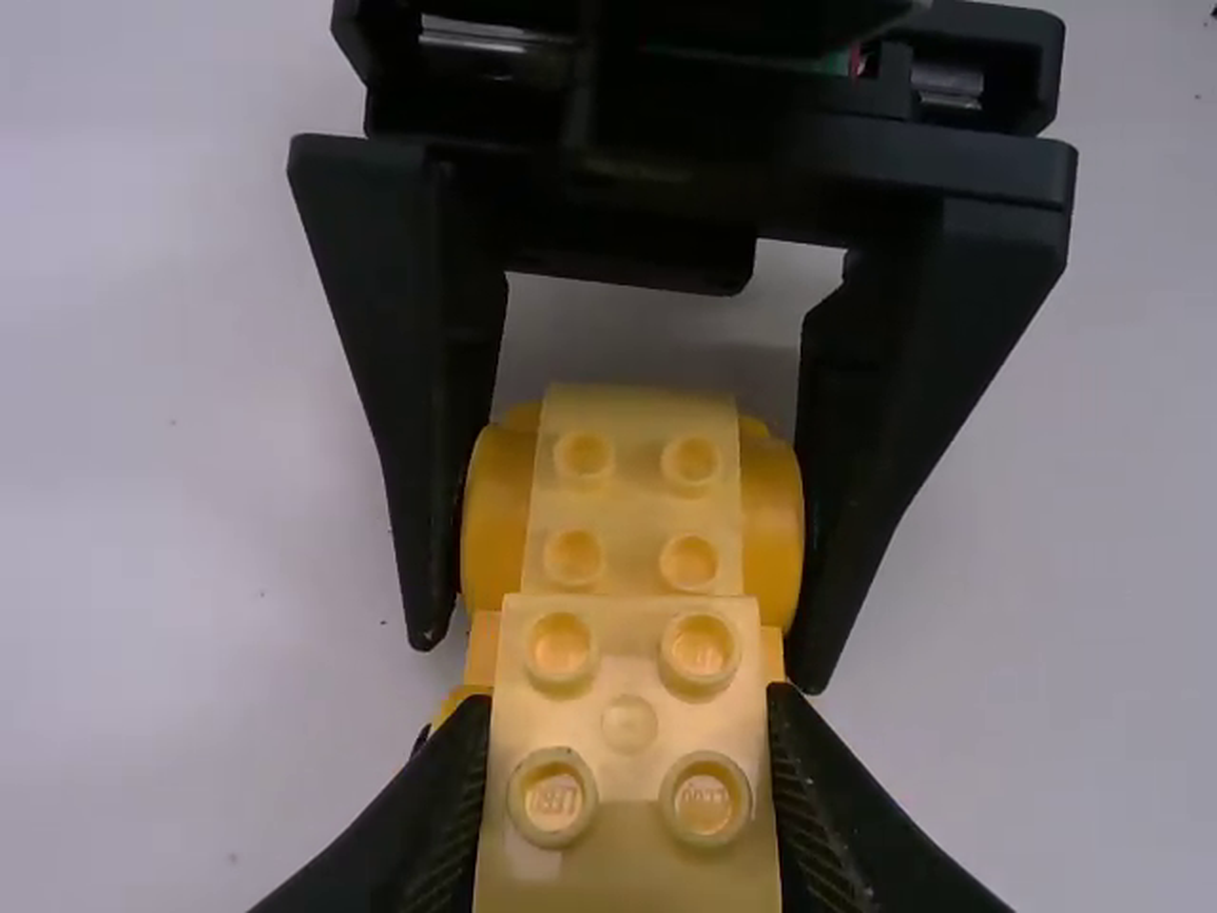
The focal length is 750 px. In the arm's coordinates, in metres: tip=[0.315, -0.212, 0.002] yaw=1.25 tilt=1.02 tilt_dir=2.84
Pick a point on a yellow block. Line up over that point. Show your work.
Yellow block: pixel (628, 731)
Spot straight below the gripper: (628, 733)
Gap right in the image ≈ 0.000 m
Gap up in the image ≈ -0.003 m
Image right, in the arm's axes = (cos(yaw), sin(yaw)) = (cos(1.25), sin(1.25)) = (0.315, 0.949)
Image up, in the arm's axes = (-sin(yaw), cos(yaw)) = (-0.949, 0.315)
Move = gap right × image right + gap up × image up = 0.000 × (0.315, 0.949) + (-0.003) × (-0.949, 0.315) = (0.003, -0.001) m
New position = tip + move = (0.315, -0.212) + (0.003, -0.001) = (0.318, -0.213) m
Length of the move = √(0.003² + (-0.001)²) = 0.003 m
Lined up before moving (within 0.02 m)? 0.003 < 0.02, so yes
